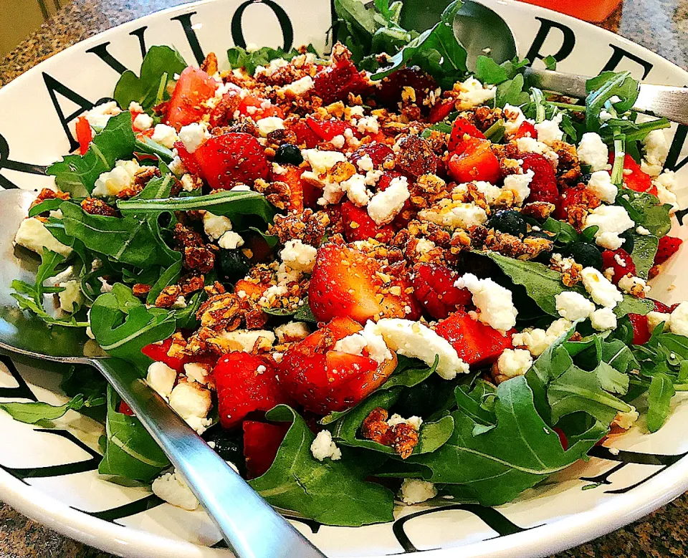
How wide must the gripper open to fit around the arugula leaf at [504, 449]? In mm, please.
That'd be about 33 millimetres.
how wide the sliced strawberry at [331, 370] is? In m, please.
Close to 0.027 metres.
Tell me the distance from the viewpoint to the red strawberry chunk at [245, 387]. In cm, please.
30.1 centimetres from the camera.
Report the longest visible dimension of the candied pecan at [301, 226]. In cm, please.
Around 2.1 centimetres, longest side.
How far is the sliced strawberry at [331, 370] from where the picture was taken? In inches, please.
About 11.3 inches.
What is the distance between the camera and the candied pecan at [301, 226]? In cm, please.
33.2 centimetres.
